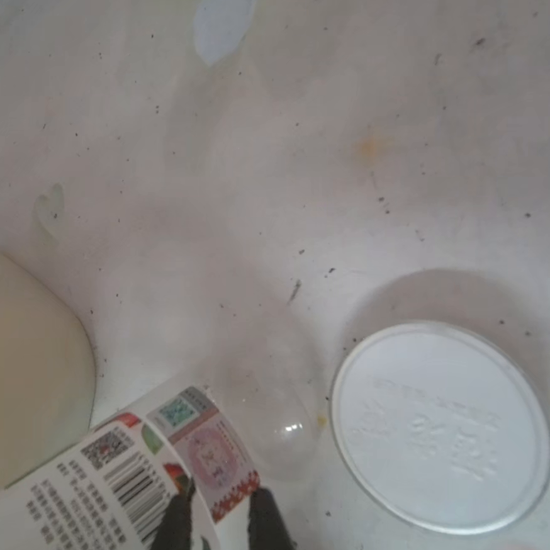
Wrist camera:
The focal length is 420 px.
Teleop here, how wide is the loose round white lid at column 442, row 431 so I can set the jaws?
Somewhere near 6.9 centimetres.
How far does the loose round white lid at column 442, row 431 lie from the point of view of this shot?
About 14.3 centimetres from the camera.
